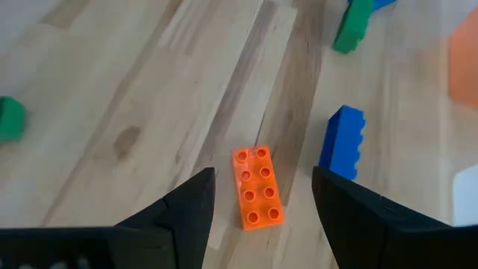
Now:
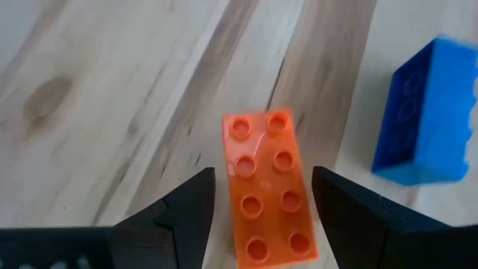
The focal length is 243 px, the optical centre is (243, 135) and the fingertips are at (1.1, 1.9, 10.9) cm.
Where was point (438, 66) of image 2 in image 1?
[343, 121]
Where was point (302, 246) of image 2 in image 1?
[275, 215]
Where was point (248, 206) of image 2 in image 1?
[247, 196]
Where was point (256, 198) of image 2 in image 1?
[251, 192]
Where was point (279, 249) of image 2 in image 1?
[264, 216]
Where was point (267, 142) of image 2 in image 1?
[256, 163]
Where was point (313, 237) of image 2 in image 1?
[281, 211]
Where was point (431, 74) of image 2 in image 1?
[339, 125]
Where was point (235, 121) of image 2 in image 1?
[239, 153]
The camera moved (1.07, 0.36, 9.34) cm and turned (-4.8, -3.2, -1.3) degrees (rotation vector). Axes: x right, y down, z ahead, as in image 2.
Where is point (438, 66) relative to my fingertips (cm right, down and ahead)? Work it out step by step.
In image 1: (343, 121)
Lens distortion: small
With the camera's turn undone = (343, 121) rotated by (4.8, 3.2, 1.3) degrees = (361, 102)
Disparity in x = 361 - 438 = -77 px
Pixels from centre = 361 - 243 = 118 px
Depth = (focal length * move right - pixels from centre * move ahead) / disparity = (243 * 1.07 - 118 * 9.34) / (-77) = (260.01 - 1102.12) / (-77) = -842.11 / (-77) = 10.9 cm
Right of the camera = (x - centre x) * depth / focal length = (438 - 243) * 10.9 / 243 = 8.7 cm
Down from the camera = (y - centre y) * depth / focal length = (66 - 135) * 10.9 / 243 = -3.1 cm
From the fingertips = (right, down, depth) - fingertips = (8.7, -3.1, 10.9) - (1.1, 1.9, 10.9) = (7.6, -5.0, 0.0) cm
Would closing now pinch that exact spot? no
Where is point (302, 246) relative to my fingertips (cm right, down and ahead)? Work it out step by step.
In image 1: (275, 215)
Lens distortion: small
With the camera's turn undone = (275, 215) rotated by (4.8, 3.2, 1.3) degrees = (286, 194)
Disparity in y = 194 - 246 = -52 px
Pixels from centre = 194 - 135 = 59 px
Depth = (focal length * move down - pixels from centre * move ahead) / disparity = (243 * 0.36 - 59 * 9.34) / (-52) = (87.48 - 551.06) / (-52) = -463.58 / (-52) = 8.9 cm
Right of the camera = (x - centre x) * depth / focal length = (302 - 243) * 8.9 / 243 = 2.2 cm
Down from the camera = (y - centre y) * depth / focal length = (246 - 135) * 8.9 / 243 = 4.1 cm
From the fingertips = (right, down, depth) - fingertips = (2.2, 4.1, 8.9) - (1.1, 1.9, 10.9) = (1.1, 2.2, -2.0) cm
Would closing now pinch that exact spot? maybe
